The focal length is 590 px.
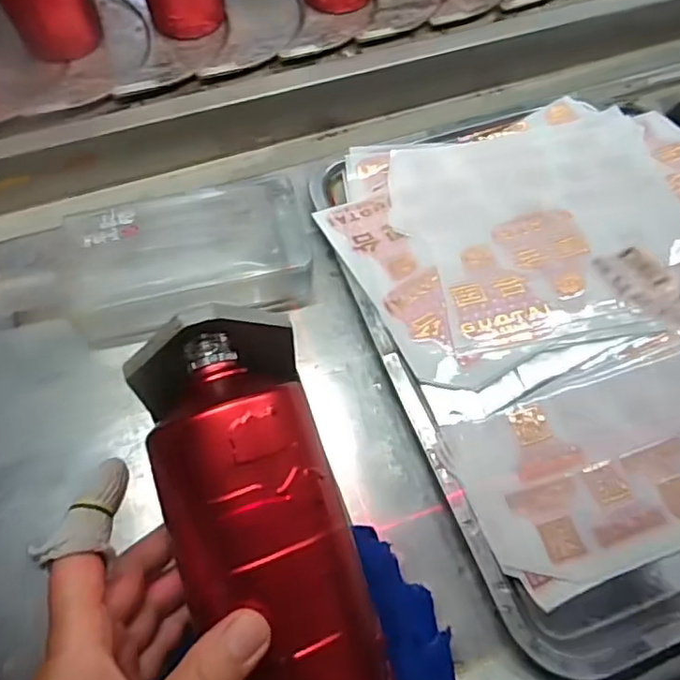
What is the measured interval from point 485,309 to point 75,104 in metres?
0.381

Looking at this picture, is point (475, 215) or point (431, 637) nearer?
point (431, 637)

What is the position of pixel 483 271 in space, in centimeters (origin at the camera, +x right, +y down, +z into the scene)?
(11.0, -5.6, 46.2)

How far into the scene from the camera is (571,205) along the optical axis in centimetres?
49.7

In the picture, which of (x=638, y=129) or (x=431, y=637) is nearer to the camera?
(x=431, y=637)

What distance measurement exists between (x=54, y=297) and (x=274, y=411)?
0.715ft

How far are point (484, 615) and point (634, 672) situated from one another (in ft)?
0.251

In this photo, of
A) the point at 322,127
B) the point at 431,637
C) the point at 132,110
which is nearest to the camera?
the point at 431,637

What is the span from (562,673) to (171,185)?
17.63 inches

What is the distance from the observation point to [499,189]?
1.623ft

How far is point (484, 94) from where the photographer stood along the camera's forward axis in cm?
57.4

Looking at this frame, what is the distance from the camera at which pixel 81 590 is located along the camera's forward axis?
25.5 centimetres

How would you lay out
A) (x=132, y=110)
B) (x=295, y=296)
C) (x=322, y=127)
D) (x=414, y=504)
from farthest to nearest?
(x=322, y=127), (x=132, y=110), (x=295, y=296), (x=414, y=504)

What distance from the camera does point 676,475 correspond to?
405 mm

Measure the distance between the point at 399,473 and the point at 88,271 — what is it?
0.253 meters

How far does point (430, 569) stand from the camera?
384 millimetres

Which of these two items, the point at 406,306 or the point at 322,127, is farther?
the point at 322,127

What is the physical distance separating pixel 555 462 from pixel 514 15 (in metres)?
0.423

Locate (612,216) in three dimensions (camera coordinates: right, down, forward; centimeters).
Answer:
(22.1, -10.4, 49.0)

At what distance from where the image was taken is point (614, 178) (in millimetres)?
494

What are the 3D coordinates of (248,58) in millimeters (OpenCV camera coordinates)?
(-83, -257, 502)

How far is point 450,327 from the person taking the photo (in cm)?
44.0

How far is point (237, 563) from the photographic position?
0.874ft
